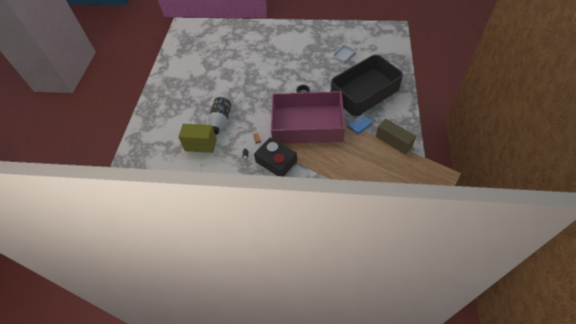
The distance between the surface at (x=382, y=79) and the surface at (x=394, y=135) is 0.298m.
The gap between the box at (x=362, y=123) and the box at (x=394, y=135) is 0.037m.
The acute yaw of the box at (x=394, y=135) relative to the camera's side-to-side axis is 42 deg.
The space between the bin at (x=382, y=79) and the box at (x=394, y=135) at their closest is 0.091m.
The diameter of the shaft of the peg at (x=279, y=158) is 0.032m.
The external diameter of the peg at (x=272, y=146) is 0.033m.
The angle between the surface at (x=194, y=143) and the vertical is 0 deg.
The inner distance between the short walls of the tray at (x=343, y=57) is 0.070m.
